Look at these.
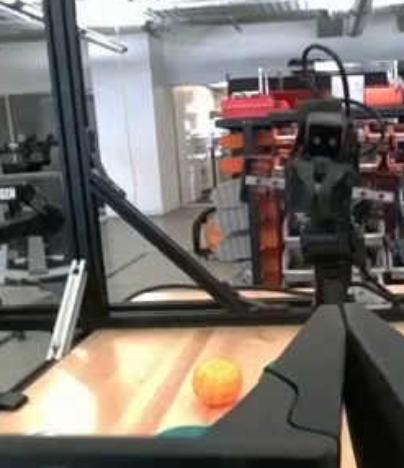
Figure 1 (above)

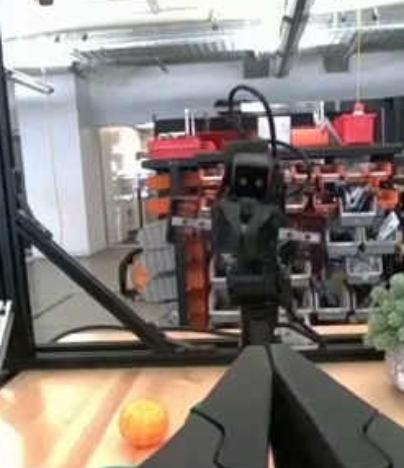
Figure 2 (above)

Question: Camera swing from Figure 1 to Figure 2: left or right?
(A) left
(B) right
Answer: (B) right

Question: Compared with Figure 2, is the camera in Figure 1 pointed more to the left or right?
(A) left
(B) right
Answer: (A) left

